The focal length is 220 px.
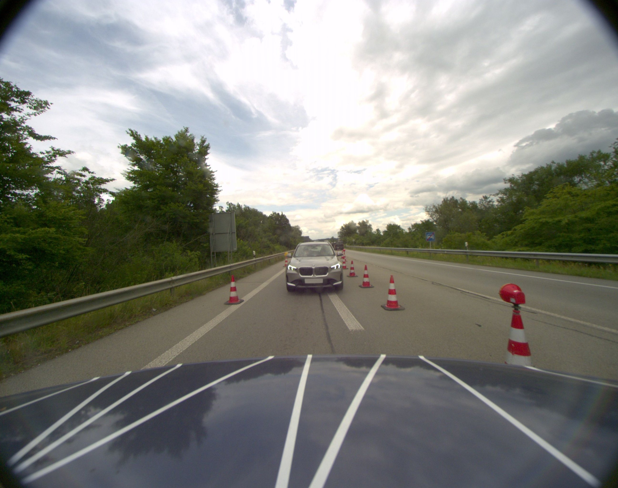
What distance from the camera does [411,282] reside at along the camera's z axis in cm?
855

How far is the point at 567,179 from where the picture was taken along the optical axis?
161ft

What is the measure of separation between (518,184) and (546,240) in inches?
2404

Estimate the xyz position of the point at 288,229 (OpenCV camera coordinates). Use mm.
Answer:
(-4836, -3716, 47649)

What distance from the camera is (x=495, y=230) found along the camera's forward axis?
5205 cm

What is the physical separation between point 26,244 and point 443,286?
1132 cm

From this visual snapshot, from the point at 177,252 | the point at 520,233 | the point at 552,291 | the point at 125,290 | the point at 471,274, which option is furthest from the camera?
the point at 520,233

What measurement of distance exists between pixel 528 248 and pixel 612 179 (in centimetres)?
519

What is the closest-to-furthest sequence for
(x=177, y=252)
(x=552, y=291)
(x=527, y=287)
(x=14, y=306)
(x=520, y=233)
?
(x=14, y=306)
(x=552, y=291)
(x=527, y=287)
(x=177, y=252)
(x=520, y=233)

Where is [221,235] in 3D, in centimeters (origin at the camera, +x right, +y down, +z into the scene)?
(-551, -70, 1347)

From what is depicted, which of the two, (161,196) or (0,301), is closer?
(0,301)

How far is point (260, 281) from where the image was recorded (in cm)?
1026

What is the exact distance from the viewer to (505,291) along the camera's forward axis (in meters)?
6.66

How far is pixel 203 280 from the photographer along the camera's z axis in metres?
7.80

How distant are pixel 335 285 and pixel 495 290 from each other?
16.6 feet

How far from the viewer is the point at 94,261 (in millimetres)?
7652

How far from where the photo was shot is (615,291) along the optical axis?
20.0 ft

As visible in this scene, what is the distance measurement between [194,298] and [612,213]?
19.8m

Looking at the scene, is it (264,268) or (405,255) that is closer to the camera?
(264,268)

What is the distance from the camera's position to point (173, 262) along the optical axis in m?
9.52

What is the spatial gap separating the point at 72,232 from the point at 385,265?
1469cm

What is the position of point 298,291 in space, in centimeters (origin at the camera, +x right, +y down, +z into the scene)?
(-33, 131, 640)

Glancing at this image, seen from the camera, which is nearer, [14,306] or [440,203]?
[14,306]
